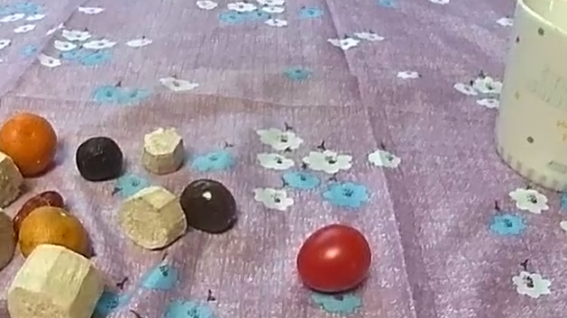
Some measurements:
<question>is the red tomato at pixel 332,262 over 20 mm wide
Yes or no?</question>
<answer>Yes.</answer>
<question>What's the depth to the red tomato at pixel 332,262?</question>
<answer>About 23.2 cm.</answer>
